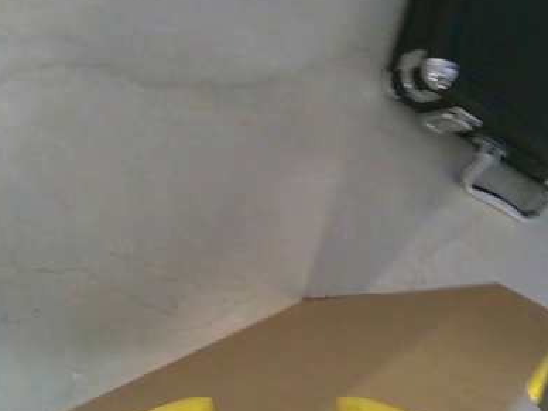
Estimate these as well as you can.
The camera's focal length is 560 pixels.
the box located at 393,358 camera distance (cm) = 21
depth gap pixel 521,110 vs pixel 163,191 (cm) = 6
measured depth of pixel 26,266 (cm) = 31
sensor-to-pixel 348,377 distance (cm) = 19
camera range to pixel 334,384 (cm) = 19
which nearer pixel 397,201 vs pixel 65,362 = pixel 65,362
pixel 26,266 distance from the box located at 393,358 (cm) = 21
